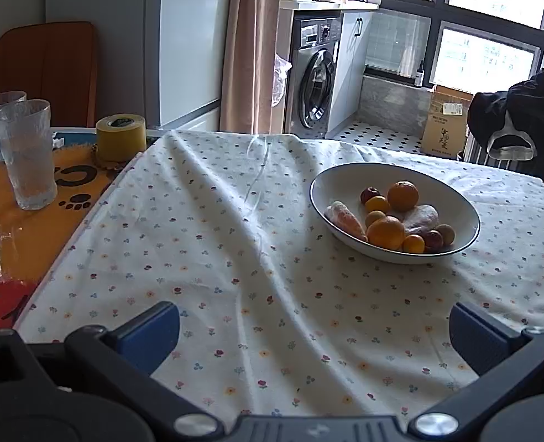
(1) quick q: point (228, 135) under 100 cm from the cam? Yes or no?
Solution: Yes.
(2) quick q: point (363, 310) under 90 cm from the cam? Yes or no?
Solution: Yes.
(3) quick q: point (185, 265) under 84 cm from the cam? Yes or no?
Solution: Yes.
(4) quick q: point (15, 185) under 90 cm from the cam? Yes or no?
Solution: Yes.
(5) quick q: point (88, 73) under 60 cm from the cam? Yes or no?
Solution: No.
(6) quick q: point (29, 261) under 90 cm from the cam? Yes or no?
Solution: Yes.
